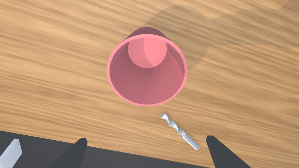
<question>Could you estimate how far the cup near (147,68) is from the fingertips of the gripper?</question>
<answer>It's 15.4 centimetres.</answer>
